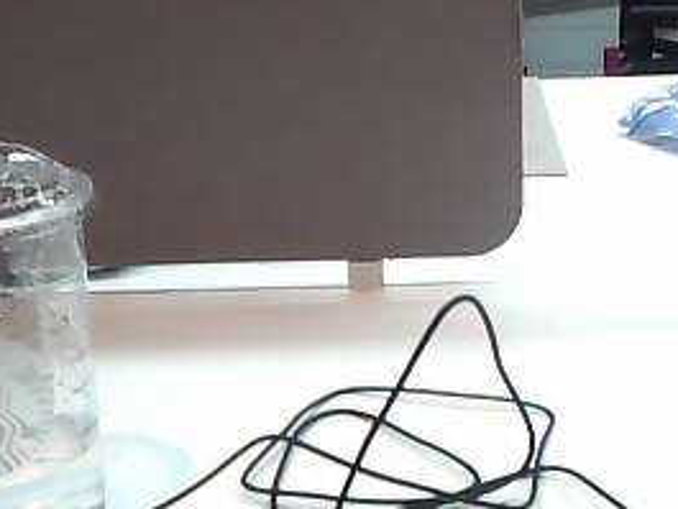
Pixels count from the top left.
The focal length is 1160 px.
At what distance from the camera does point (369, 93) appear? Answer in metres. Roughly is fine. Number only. 0.70
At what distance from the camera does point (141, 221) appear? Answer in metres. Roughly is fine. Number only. 0.75
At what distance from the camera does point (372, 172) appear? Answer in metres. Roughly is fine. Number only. 0.72
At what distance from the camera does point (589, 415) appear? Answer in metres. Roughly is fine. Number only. 0.55
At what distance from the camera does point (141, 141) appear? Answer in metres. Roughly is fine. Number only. 0.73
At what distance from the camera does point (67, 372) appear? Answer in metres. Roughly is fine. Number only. 0.45
